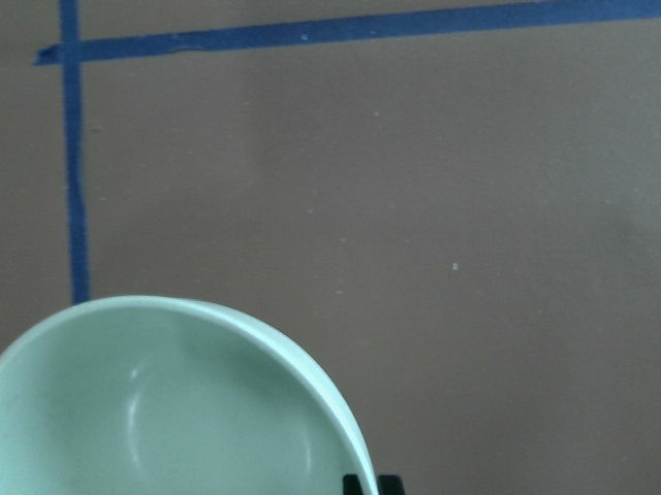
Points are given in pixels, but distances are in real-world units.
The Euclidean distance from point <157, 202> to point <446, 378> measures 15 cm.
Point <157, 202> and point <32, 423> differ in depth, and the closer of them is point <32, 423>.
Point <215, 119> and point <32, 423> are 14 cm apart.
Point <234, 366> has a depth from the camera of 20 cm.
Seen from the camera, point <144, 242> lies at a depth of 23 cm.
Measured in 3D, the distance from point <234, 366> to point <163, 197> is 9 cm.
